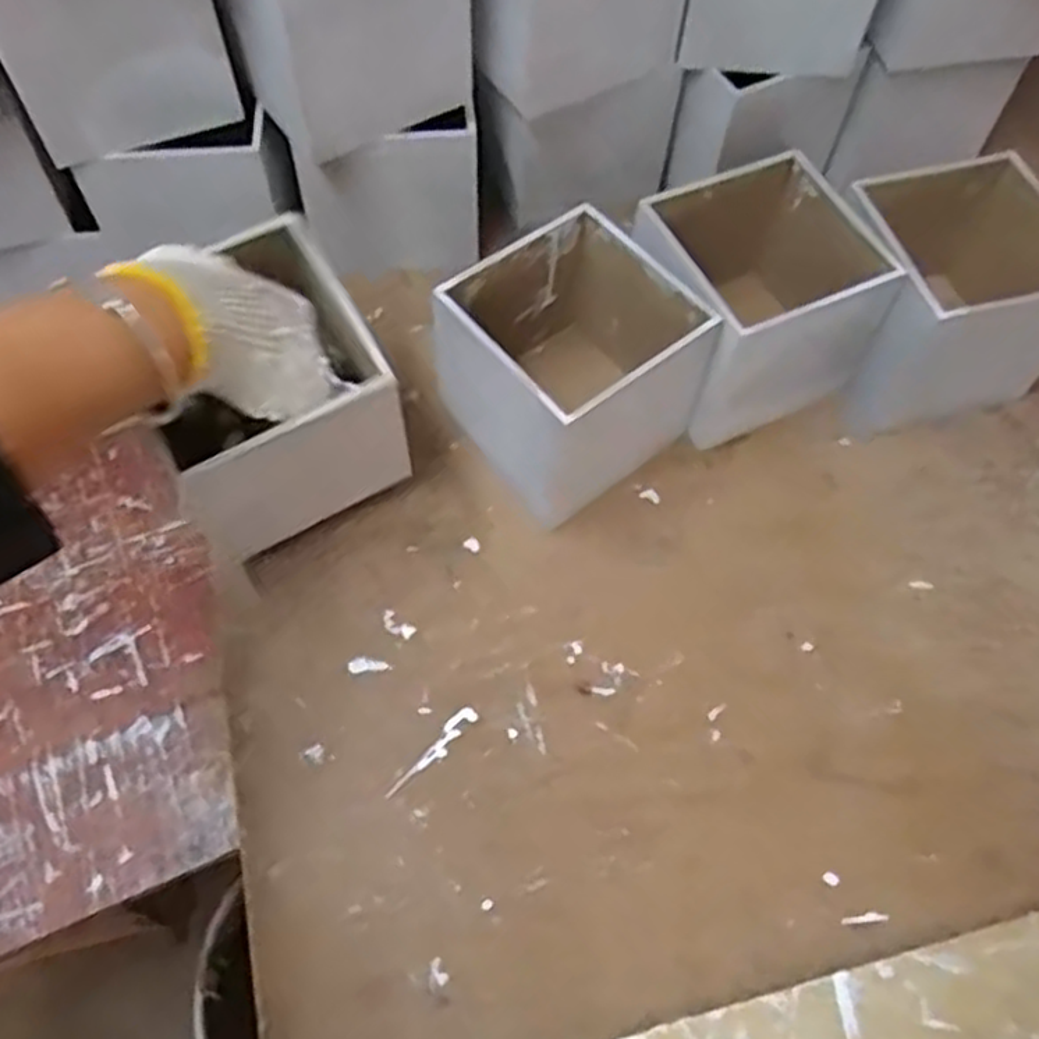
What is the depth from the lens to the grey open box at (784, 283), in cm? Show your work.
Edges: (733, 169), (809, 405)
Real size across the view ≈ 15.3 cm
Apparent size = √((809 - 733)² + (405 - 169)²) = 248 px
Focal length ≈ 920 px
Distance = focal length × real size / apparent size = 920 × 15.3 / 248 = 56.8 cm
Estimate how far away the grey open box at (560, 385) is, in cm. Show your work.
Edges: (473, 443), (683, 284)
Real size across the view ≈ 15.4 cm
Apparent size = √((683 - 473)² + (443 - 284)²) = 263 px
Distance = focal length × real size / apparent size = 920 × 15.4 / 263 = 53.9 cm
